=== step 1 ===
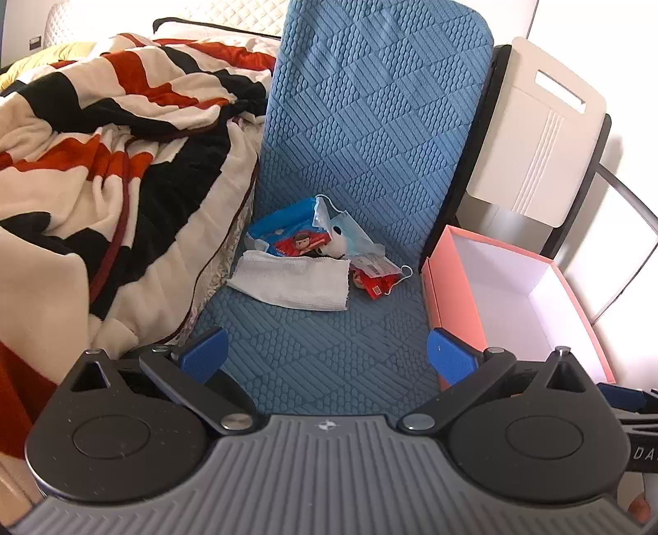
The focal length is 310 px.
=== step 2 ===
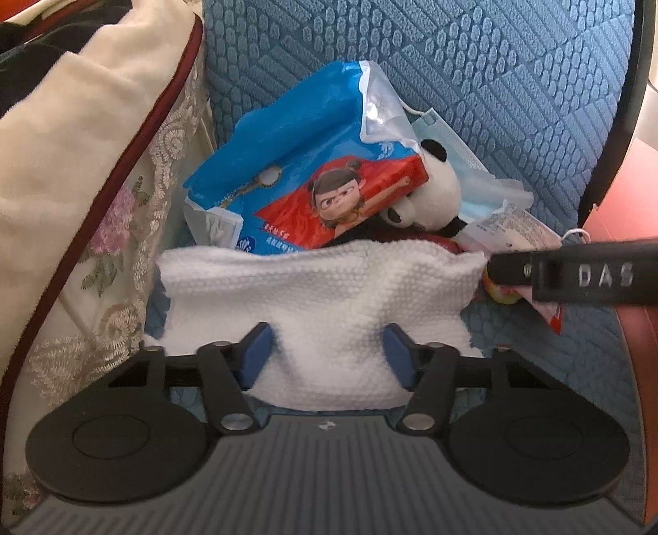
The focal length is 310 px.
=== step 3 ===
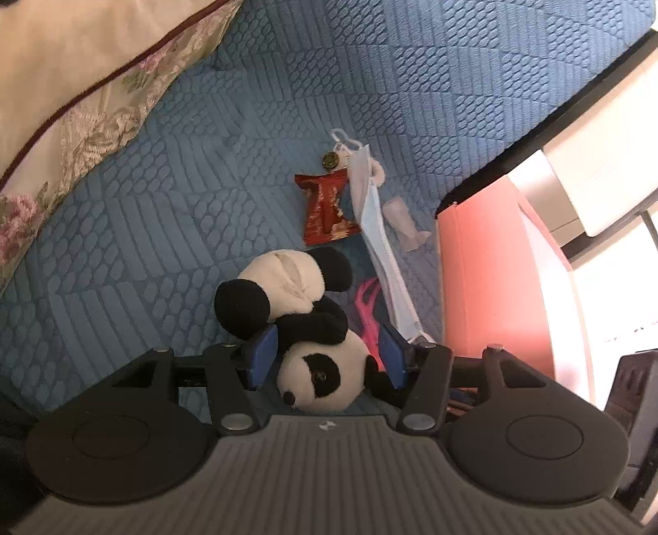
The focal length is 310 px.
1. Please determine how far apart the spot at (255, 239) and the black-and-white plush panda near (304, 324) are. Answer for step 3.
About 4.1 inches
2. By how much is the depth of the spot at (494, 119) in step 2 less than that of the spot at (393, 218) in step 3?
4.8 inches
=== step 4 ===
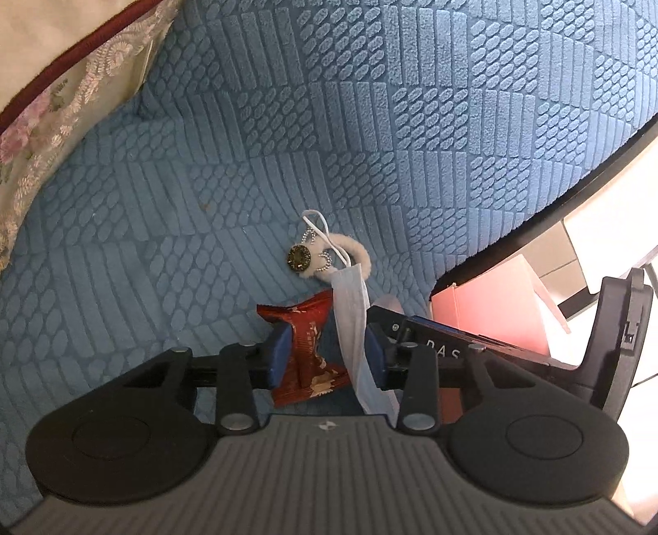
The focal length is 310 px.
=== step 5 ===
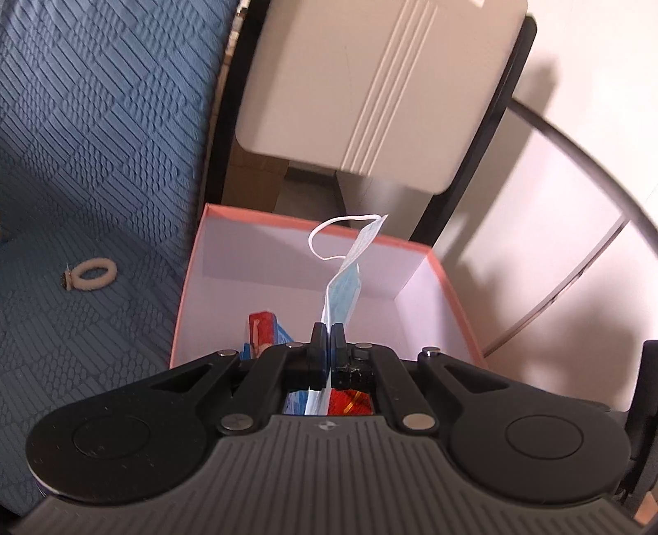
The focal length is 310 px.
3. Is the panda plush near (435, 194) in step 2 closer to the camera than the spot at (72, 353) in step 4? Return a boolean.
False
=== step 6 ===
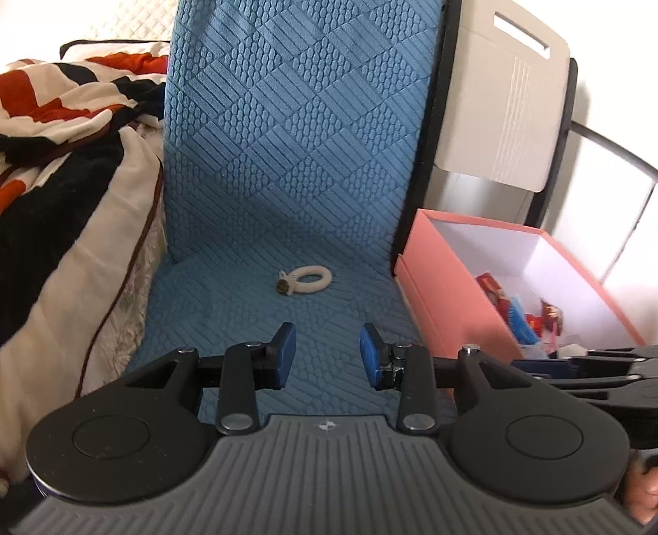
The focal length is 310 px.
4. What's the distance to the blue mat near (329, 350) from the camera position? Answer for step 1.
About 17.1 inches
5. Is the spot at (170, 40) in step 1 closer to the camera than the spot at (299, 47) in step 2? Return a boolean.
False
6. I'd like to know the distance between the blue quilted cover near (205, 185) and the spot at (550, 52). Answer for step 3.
About 15.5 inches
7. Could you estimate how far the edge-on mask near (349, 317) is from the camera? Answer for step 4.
About 6.5 inches
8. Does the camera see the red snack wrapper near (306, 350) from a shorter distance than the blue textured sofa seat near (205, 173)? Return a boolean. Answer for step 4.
True
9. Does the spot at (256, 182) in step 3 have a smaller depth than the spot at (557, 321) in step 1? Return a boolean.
True
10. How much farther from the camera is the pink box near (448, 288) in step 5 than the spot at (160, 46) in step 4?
8.5 inches
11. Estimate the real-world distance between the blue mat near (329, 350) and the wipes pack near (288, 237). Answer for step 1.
About 8.4 inches
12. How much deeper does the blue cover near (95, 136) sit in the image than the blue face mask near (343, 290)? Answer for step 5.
About 3.1 inches
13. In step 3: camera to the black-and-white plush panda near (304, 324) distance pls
About 5.9 inches
